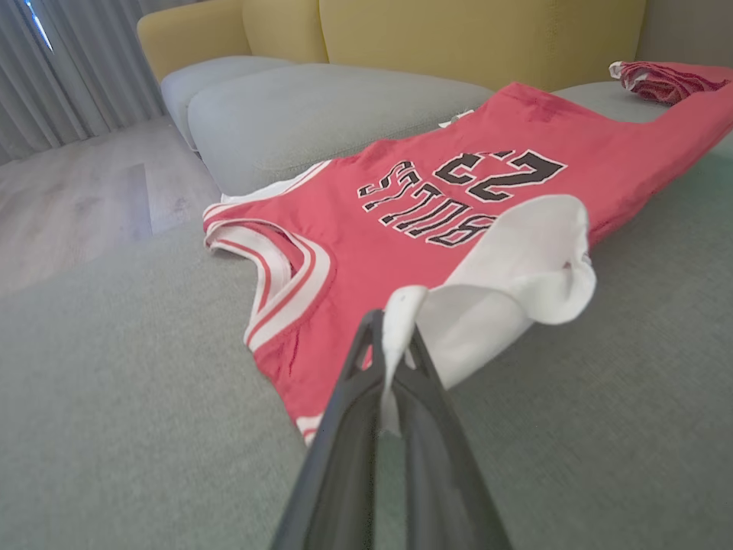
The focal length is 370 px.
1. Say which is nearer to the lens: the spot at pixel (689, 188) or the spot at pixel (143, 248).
The spot at pixel (689, 188).
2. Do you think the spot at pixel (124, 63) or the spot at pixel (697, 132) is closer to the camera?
The spot at pixel (697, 132).
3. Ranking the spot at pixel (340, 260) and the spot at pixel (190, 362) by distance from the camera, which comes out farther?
The spot at pixel (340, 260).
